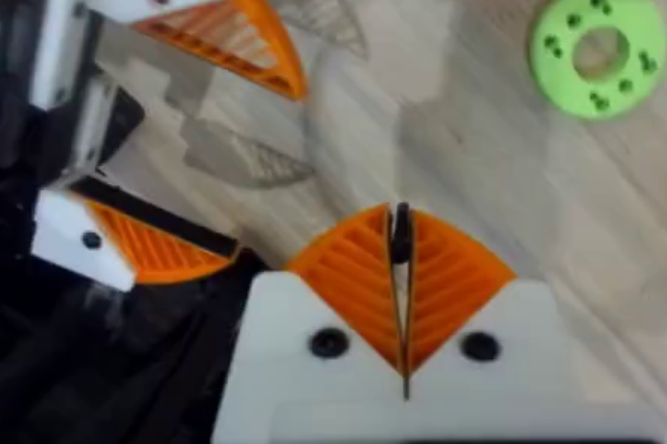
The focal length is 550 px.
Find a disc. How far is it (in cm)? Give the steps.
Pixel: (596, 49)
Opposite edges: (554, 3), (646, 96)
Apparent span = sqrt((646 - 554)^2 + (96 - 3)^2) = 131 px
Actual span ≈ 9.1 cm
Depth = focal length * actual span / apparent span = 550 * 9.1 / 131 = 38.2 cm
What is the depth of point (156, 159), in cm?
45.0
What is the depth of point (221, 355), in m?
0.40
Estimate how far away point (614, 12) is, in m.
0.36
